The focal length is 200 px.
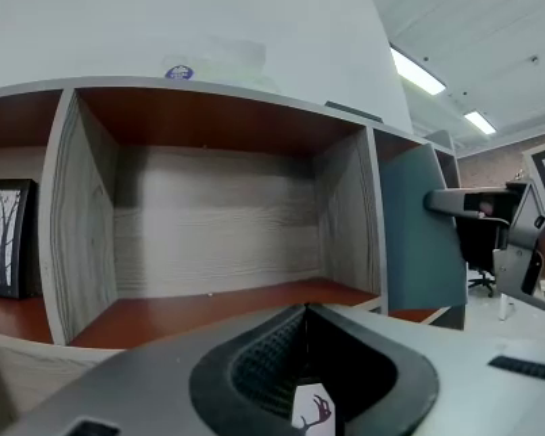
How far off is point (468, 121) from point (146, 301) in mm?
4644

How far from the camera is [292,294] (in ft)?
0.837

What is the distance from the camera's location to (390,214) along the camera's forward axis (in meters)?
0.258

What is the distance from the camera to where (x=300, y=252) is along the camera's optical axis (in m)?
0.320

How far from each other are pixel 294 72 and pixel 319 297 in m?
0.394

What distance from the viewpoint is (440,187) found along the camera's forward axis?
206 mm

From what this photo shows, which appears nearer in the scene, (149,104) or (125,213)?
(149,104)

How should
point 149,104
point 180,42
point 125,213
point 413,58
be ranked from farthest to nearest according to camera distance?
point 413,58
point 180,42
point 125,213
point 149,104

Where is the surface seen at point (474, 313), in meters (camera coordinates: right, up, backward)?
(2.196, -1.154, -1.548)

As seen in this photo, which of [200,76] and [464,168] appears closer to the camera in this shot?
[200,76]

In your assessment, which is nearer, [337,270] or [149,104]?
[149,104]

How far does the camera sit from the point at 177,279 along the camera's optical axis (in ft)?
0.859

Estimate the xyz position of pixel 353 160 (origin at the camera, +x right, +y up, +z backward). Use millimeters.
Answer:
(103, 73, -239)

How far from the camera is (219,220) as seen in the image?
0.285 metres

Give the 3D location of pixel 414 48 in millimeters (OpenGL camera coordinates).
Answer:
(1420, 1753, -1374)

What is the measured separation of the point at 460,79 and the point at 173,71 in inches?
130.20

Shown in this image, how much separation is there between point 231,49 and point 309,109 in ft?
0.412

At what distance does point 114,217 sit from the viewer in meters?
0.241

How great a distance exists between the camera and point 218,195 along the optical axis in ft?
0.938

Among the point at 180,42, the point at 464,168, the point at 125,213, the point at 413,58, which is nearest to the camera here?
the point at 125,213

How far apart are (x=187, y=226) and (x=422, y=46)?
2619mm

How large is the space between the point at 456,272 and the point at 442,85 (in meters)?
2.345

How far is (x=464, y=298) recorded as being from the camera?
6.94 inches
